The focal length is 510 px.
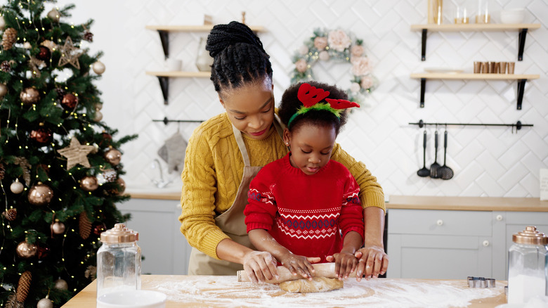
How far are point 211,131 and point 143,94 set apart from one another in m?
2.21

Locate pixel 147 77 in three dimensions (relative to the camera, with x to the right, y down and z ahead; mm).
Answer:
(-886, -535, 3600)

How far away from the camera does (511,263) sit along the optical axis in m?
1.10

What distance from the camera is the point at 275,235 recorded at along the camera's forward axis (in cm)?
152

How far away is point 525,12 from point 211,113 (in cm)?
215

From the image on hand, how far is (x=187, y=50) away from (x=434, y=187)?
1904 mm

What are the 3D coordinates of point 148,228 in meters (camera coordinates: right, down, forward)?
(-0.75, 0.45, 3.06)

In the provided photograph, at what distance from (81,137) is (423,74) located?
6.74ft

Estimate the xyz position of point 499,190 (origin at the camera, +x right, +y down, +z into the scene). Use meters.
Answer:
(1.46, 0.24, 3.32)

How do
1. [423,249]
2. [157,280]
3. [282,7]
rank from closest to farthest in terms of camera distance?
[157,280] < [423,249] < [282,7]

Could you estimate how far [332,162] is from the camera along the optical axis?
1.58 m

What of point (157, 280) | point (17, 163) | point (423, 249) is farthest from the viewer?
point (423, 249)

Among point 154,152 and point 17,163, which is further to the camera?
point 154,152

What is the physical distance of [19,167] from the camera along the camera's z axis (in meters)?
2.14

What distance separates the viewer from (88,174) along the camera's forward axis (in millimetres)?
2279

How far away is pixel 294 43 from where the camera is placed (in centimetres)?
346

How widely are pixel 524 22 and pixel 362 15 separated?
3.37ft

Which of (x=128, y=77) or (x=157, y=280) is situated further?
(x=128, y=77)

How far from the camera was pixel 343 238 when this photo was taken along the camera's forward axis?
1.50 metres

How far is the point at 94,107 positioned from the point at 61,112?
9.1 inches

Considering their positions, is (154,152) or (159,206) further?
(154,152)

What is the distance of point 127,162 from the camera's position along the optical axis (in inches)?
144

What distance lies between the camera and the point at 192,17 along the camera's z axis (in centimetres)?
342
